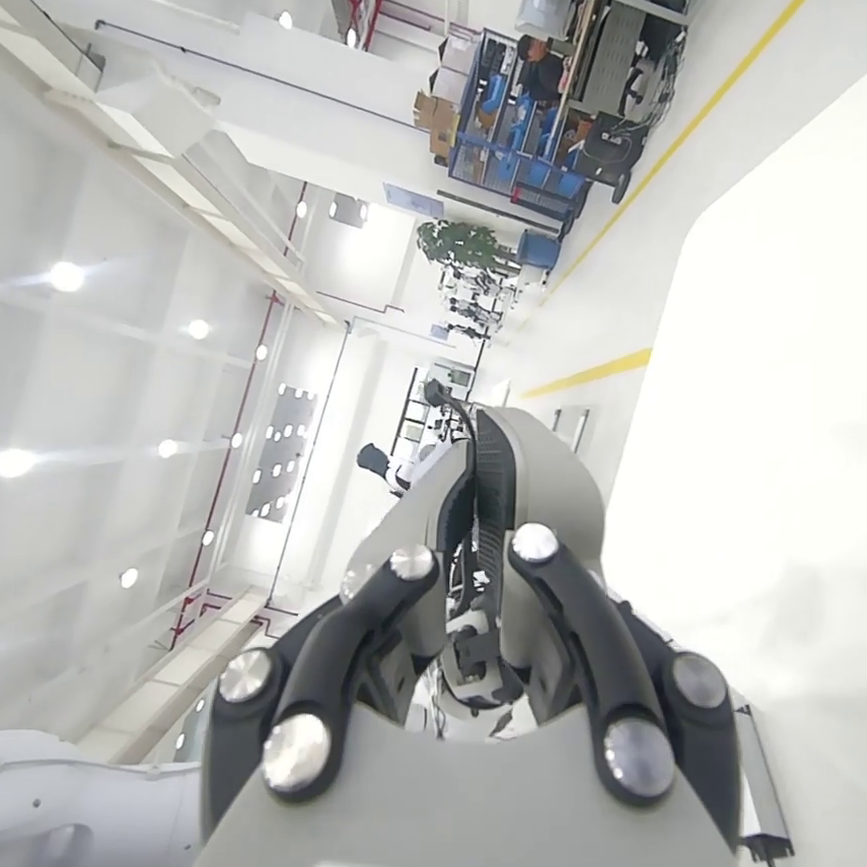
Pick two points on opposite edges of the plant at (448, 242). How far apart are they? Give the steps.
Physical size ≈ 95.5 cm
Edges: (418, 240), (499, 247)
Size in pixels = √((499 − 418)² + (247 − 240)²) = 81 px
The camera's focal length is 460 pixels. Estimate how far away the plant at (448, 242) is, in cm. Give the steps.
Depth = focal length × physical size ÷ size in pixels = 460 × 95.5 ÷ 81 = 542.3 cm
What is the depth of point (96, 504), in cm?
499.7
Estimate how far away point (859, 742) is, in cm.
27.9
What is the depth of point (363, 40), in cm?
612.4
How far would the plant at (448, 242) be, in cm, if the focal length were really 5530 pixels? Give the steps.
Depth = focal length × physical size ÷ size in pixels = 5530 × 95.5 ÷ 81 = 6519.9 cm
